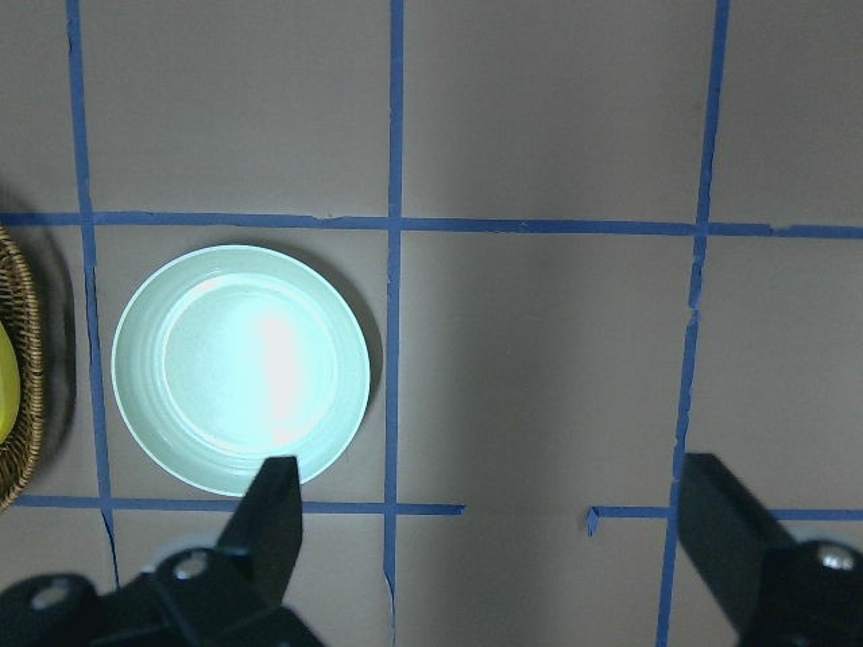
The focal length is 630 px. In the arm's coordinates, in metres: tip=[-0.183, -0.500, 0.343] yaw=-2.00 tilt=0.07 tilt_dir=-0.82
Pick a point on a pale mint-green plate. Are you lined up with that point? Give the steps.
Pale mint-green plate: pixel (240, 356)
Spot straight below the gripper: (456, 308)
Error right in the picture ≈ -0.172 m
Error up in the picture ≈ -0.035 m
Picture right, in the arm's axes = (cos(yaw), sin(yaw)) = (cos(-2.00), sin(-2.00)) = (-0.416, -0.909)
Picture up, in the arm's axes = (-sin(yaw), cos(yaw)) = (0.909, -0.416)
Move = error right × picture right + error up × picture up = -0.172 × (-0.416, -0.909) + (-0.035) × (0.909, -0.416) = (0.040, 0.171) m
New position = tip + move = (-0.183, -0.500) + (0.040, 0.171) = (-0.143, -0.329) m
Distance to move = √(0.040² + 0.171²) = 0.176 m
Lined up (within 0.02 m)? 0.176 ≥ 0.02, so no
